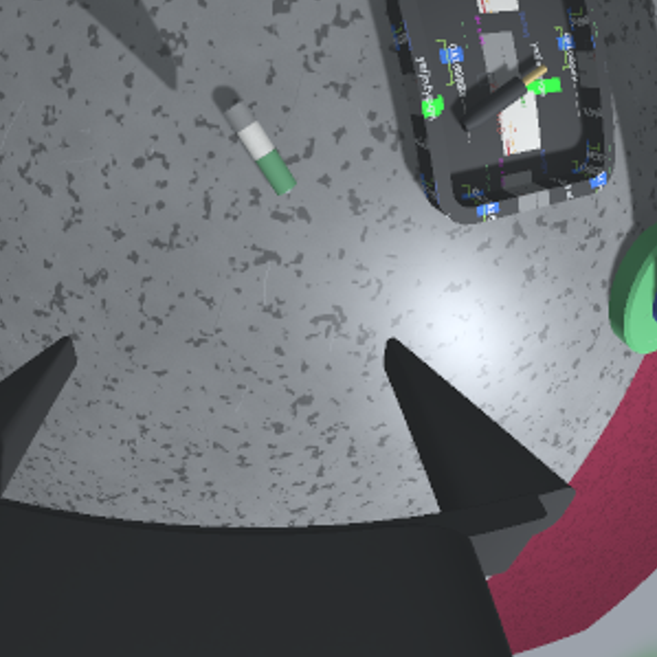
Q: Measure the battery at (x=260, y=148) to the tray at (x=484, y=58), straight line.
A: 0.114 m
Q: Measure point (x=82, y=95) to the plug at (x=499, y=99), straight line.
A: 0.192 m
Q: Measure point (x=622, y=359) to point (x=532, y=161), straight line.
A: 0.182 m
